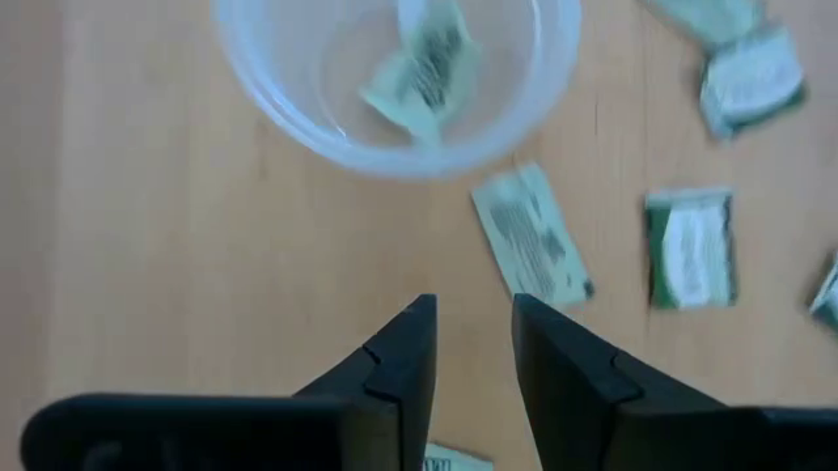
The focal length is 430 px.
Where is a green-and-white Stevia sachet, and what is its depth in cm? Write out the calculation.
Pixel: (688, 213)
Edges: (687, 189), (694, 306)
Size in the image = √((694 − 687)² + (306 − 189)²) = 117 px
Real size ≈ 5.1 cm
Depth = focal length × real size / size in the image = 430 × 5.1 / 117 = 18.7 cm
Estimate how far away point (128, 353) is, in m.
0.15
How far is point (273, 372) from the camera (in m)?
0.16
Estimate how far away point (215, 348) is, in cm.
15.8
